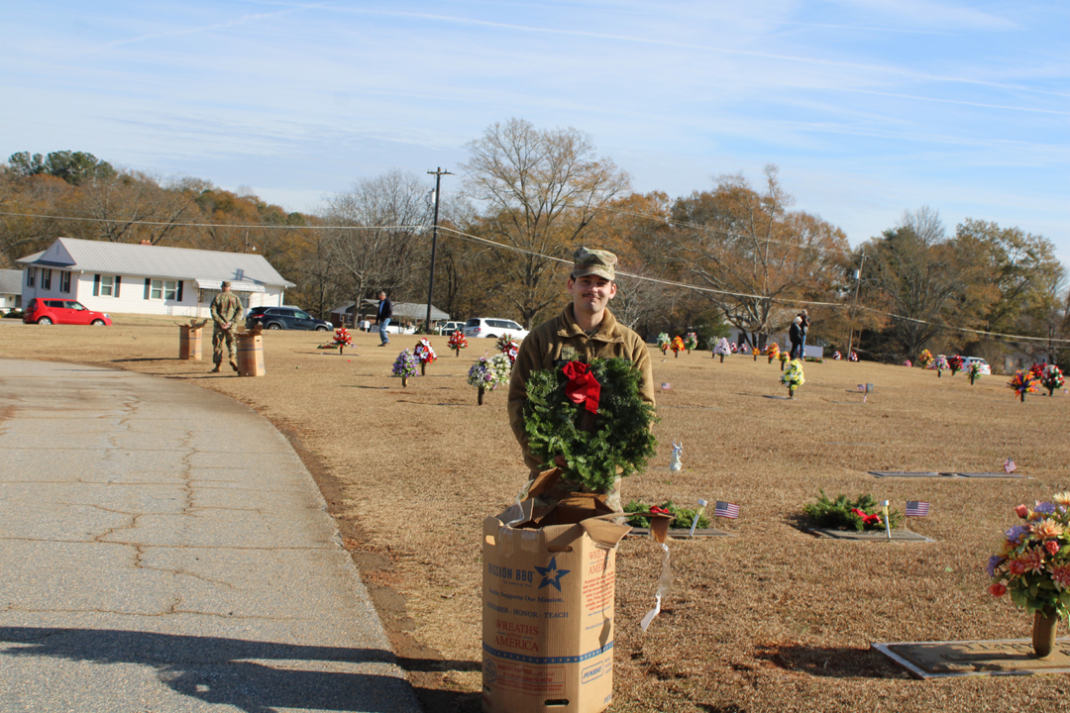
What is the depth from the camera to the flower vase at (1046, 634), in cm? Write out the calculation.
Opposite edges: (1046, 615), (1041, 657)
Real span across the view ~ 20.9 cm
Span in pixels = sqrt((1046 - 1041)**2 + (657 - 615)**2) = 42 px
Focal length ~ 850 px
Distance from the camera = focal length * real span / span in pixels = 850 * 20.9 / 42 = 423.0 cm
